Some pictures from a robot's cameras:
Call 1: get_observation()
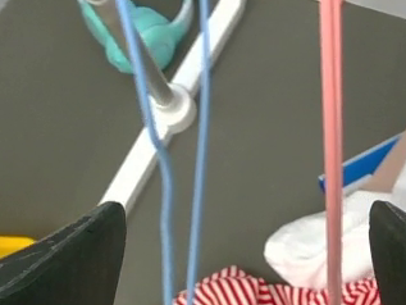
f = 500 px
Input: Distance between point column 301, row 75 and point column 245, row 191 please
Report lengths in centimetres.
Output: 16.5
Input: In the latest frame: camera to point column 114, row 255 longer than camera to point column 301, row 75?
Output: nope
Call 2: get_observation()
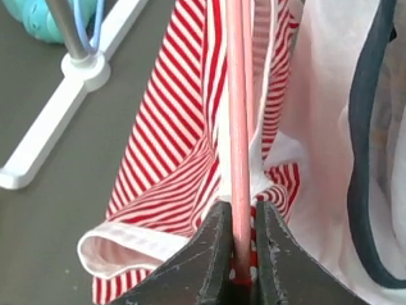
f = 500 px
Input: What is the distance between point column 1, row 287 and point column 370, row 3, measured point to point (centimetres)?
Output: 49.6
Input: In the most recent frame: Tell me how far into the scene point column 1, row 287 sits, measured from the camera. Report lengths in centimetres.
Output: 55.9
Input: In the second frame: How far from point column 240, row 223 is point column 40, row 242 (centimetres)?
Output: 50.0
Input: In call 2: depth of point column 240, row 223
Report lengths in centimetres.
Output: 12.2
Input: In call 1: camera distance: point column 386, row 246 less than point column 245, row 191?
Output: yep
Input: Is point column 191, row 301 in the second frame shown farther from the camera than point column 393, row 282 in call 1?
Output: nope
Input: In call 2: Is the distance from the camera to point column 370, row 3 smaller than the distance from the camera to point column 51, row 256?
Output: yep
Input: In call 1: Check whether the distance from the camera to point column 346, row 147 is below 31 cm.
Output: nope
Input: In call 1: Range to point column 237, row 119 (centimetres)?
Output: 62.2
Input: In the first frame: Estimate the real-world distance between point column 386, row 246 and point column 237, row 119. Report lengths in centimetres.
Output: 50.0
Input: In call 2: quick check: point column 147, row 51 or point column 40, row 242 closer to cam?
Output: point column 40, row 242
